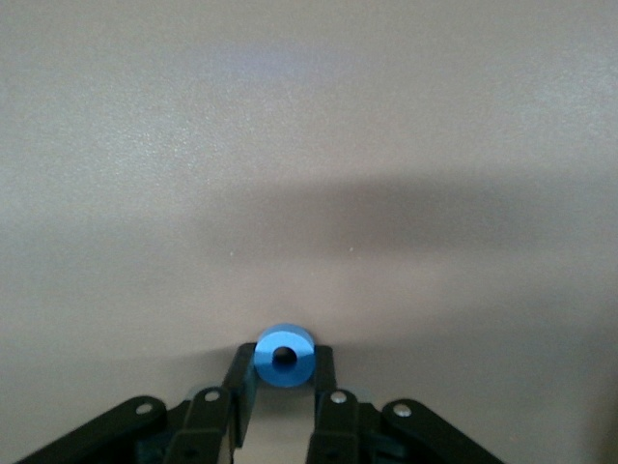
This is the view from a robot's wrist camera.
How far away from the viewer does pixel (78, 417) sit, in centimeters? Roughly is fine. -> 17 cm
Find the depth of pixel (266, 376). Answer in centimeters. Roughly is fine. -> 15 cm
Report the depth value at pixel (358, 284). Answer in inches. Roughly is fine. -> 6 in
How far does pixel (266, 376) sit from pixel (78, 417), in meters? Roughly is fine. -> 0.09 m
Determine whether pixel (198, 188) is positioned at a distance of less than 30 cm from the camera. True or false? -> true
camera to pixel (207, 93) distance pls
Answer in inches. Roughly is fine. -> 6 in
